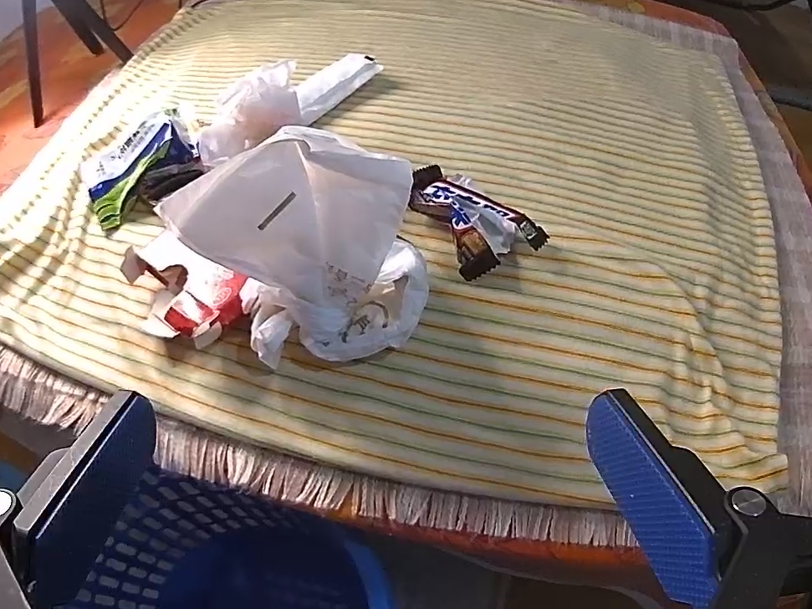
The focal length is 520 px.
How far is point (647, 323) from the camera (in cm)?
23.6
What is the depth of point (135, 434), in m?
0.10
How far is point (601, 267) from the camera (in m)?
0.26
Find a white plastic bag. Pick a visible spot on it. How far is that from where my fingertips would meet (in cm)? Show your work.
Where the fingertips would meet: pixel (375, 386), depth ≈ 12.9 cm
White plastic bag: pixel (305, 212), depth ≈ 19.9 cm
Ahead = object depth − fingertip depth = 19.9 − 12.9 = 7.0 cm
Right of the fingertips ≈ -2.7 cm
Down from the fingertips ≈ -4.9 cm
Straight-line distance = √(ahead² + right² + down²) = √(7.0² + (-2.7)² + (-4.9)²) = 9.0 cm
